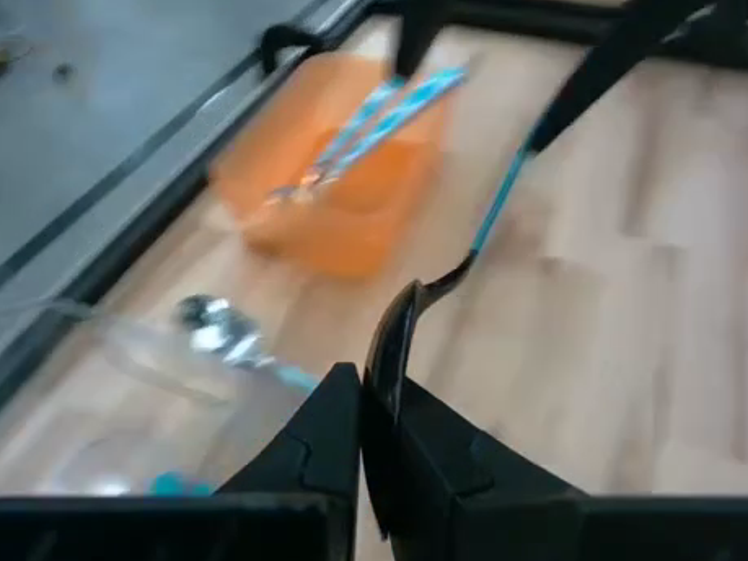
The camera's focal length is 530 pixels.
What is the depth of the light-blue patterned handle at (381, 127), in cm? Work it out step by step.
Physical span ≈ 12.3 cm
Endpoints: (334, 164), (461, 67)
Span in pixels = sqrt((461 - 334)^2 + (164 - 67)^2) = 160 px
Distance = focal length * physical span / span in pixels = 530 * 12.3 / 160 = 40.7 cm
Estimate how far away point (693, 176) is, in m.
0.426
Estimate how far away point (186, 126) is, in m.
2.060
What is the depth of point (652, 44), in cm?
10.6
